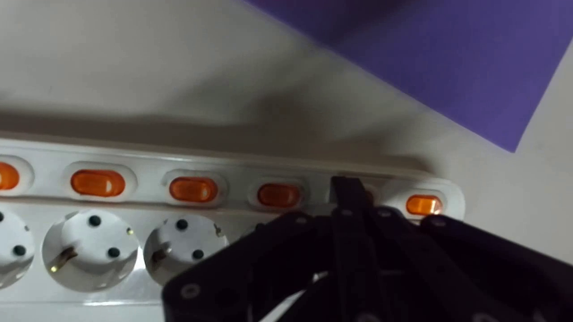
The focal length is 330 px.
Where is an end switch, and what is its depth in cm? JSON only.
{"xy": [424, 205], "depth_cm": 18.6}
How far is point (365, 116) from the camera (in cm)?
21.1
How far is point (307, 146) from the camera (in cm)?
20.5
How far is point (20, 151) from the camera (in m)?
0.14
